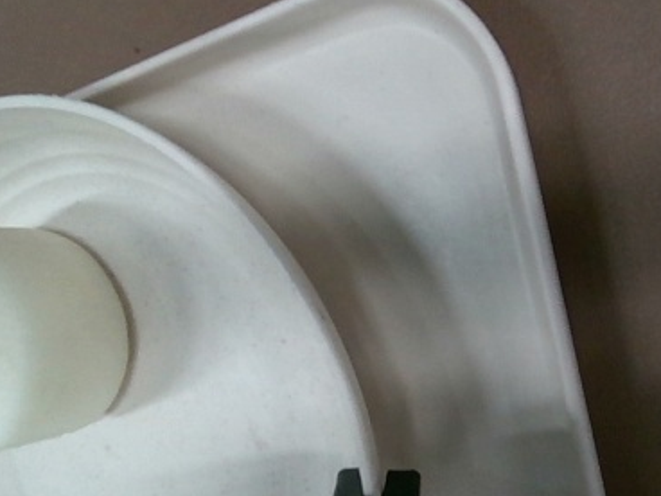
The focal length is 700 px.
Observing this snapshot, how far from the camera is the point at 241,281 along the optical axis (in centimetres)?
17.6

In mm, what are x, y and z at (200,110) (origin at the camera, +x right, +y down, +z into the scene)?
(-34, -36, 189)

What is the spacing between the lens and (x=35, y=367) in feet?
0.588

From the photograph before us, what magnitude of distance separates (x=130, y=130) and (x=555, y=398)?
4.53 inches

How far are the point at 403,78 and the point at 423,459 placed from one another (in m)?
0.092

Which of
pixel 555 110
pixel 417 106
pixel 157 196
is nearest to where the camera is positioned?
pixel 555 110

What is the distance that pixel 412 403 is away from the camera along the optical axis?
0.543 ft

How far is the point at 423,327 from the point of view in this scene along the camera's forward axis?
0.162 m

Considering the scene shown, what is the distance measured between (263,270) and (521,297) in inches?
2.46

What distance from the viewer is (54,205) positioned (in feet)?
0.658

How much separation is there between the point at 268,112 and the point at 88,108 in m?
0.042

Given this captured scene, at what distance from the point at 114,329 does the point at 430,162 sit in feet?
0.320

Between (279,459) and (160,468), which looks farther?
(160,468)

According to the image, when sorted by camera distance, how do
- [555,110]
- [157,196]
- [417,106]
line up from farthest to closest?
[157,196] → [417,106] → [555,110]

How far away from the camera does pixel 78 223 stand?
20.0cm

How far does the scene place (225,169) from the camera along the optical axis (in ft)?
0.605

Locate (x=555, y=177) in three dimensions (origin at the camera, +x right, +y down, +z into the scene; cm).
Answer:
(4.8, -1.5, 14.5)

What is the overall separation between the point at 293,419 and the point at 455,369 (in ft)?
0.141

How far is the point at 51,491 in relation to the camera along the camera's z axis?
0.222m

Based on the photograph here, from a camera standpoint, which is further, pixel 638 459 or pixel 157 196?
pixel 157 196

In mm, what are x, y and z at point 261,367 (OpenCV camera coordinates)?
(-17, 30, 178)

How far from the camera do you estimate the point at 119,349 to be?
7.70 inches

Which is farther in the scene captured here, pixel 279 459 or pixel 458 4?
pixel 279 459
